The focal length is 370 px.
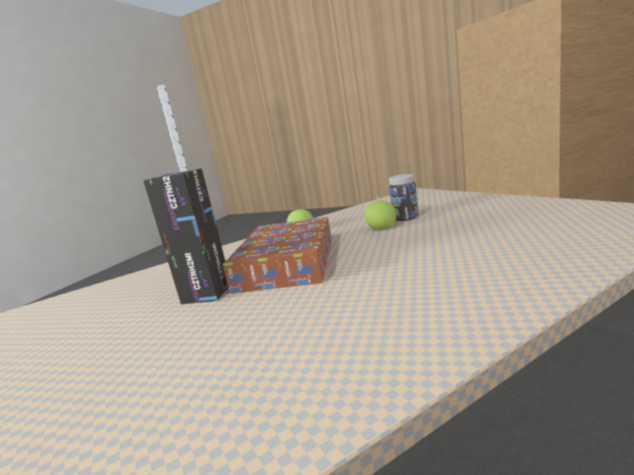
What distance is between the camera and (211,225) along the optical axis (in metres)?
0.60

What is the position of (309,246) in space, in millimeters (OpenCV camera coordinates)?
(-12, 15, 608)

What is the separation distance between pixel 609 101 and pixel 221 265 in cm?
174.2

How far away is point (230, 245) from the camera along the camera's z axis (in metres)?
0.90

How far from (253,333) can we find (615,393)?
1.28m

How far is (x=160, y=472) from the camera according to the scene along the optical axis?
0.960ft

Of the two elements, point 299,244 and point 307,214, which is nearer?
point 299,244

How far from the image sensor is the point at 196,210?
0.56m

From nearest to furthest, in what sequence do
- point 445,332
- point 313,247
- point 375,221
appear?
point 445,332 < point 313,247 < point 375,221

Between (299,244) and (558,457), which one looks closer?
(299,244)

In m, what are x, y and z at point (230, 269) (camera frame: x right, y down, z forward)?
(-0.140, 0.052, 0.600)

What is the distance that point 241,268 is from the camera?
0.60m

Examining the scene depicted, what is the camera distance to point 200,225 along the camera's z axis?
570 millimetres

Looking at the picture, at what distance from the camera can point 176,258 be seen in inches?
22.84

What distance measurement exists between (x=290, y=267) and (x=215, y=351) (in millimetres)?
183

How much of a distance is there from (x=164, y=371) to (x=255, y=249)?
0.26m

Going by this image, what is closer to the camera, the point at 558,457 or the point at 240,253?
the point at 240,253

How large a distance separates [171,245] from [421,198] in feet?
2.30

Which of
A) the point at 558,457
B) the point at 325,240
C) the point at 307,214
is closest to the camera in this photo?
the point at 325,240

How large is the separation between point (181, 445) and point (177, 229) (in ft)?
1.07

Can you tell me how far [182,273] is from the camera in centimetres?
58.7

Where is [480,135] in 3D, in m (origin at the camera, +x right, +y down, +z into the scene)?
(0.736, -0.458, 1.678)

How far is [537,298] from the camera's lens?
439 mm
